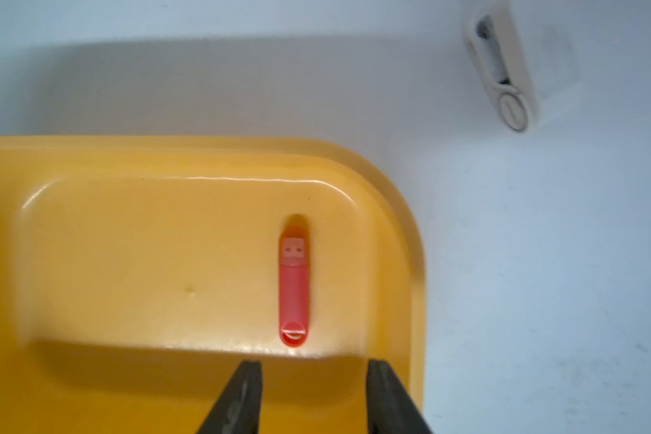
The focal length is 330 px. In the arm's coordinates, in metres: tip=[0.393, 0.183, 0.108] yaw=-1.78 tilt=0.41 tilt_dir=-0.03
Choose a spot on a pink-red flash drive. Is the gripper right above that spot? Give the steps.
Pink-red flash drive: pixel (294, 286)
Spot straight below the gripper: (318, 275)
Offset right in the picture ≈ -0.013 m
Offset up in the picture ≈ -0.004 m
Picture right, in the arm's axes = (cos(yaw), sin(yaw)) = (cos(-1.78), sin(-1.78)) = (-0.208, -0.978)
Picture up, in the arm's axes = (-sin(yaw), cos(yaw)) = (0.978, -0.208)
Move = offset right · picture right + offset up · picture up = -0.013 · (-0.208, -0.978) + (-0.004) · (0.978, -0.208) = (-0.001, 0.014) m
New position = tip + move = (0.393, 0.183) + (-0.001, 0.014) = (0.392, 0.197) m
Length of the move = √((-0.001)² + 0.014²) = 0.014 m
Lined up (within 0.02 m)? 0.014 < 0.02, so yes
